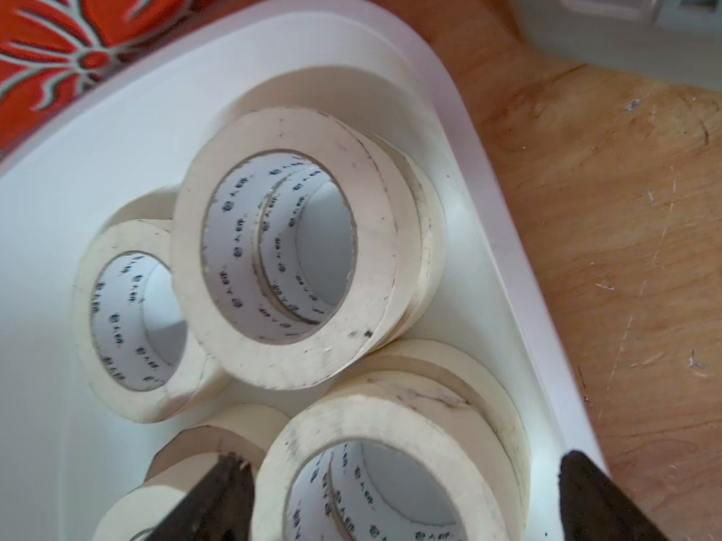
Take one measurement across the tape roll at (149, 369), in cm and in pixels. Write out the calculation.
Actual span ~ 11.8 cm
Opposite edges: (102, 232), (171, 415)
Span in pixels = sqrt((171 - 102)**2 + (415 - 232)**2) = 196 px
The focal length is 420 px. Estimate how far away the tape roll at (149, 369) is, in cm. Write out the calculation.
Depth = focal length * actual span / span in pixels = 420 * 11.8 / 196 = 25.3 cm
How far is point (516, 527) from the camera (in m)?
0.168
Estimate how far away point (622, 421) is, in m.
0.210
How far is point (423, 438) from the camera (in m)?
0.164
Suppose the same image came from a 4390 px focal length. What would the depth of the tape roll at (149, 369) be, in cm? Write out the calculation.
Depth = focal length * actual span / span in pixels = 4390 * 11.8 / 196 = 264.3 cm
